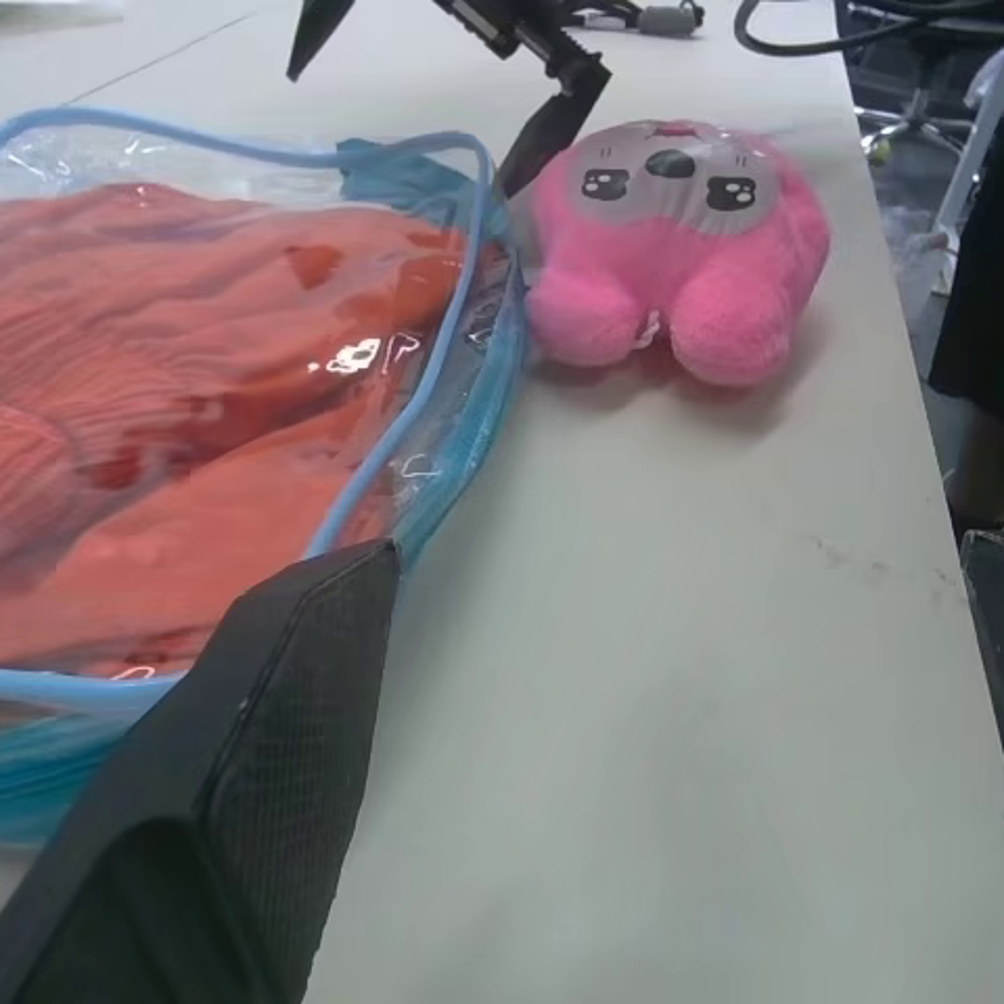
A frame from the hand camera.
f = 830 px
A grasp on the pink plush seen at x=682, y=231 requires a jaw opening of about 8.9 centimeters.
